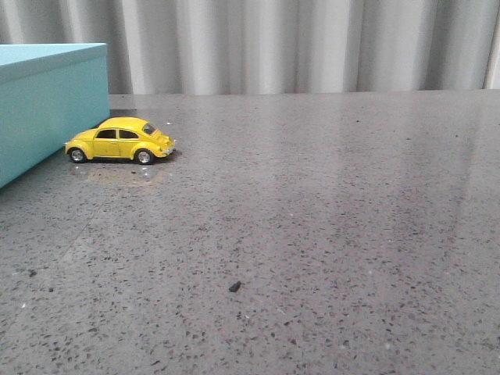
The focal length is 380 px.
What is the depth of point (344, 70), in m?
0.707
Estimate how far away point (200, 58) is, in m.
0.699
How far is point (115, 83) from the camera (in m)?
0.798
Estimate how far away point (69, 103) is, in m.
0.446
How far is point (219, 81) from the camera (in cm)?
73.4
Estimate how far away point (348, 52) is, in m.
0.700
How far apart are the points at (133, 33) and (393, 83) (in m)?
0.488
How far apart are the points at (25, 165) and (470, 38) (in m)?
0.730
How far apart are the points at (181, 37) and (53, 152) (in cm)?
44.9
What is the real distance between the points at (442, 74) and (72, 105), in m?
0.670
